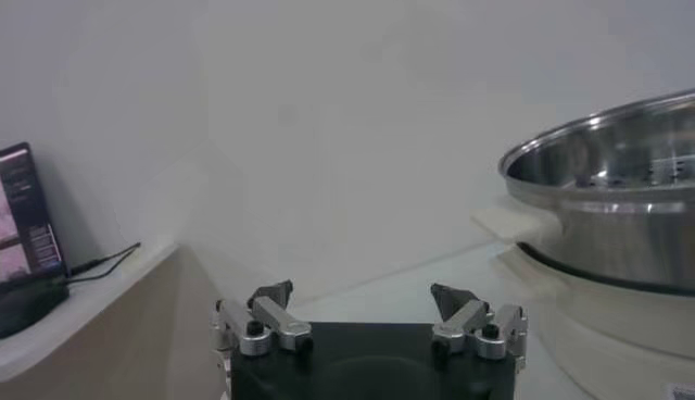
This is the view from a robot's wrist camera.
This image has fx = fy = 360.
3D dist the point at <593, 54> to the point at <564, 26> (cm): 7
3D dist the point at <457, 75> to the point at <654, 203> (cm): 42
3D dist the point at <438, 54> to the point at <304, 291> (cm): 48
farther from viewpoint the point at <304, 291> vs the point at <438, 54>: point at <304, 291>
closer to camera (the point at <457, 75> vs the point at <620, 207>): point at <620, 207>
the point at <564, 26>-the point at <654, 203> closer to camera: point at <654, 203>
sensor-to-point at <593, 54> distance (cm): 59
